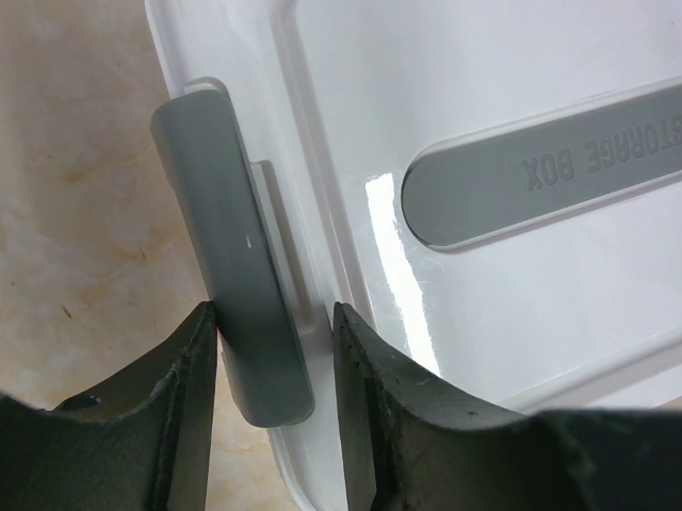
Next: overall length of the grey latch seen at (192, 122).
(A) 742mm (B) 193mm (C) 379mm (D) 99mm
D
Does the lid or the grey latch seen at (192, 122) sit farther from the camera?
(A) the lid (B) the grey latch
A
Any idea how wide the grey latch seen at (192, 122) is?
21mm
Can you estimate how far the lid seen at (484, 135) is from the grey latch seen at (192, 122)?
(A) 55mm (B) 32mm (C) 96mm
C
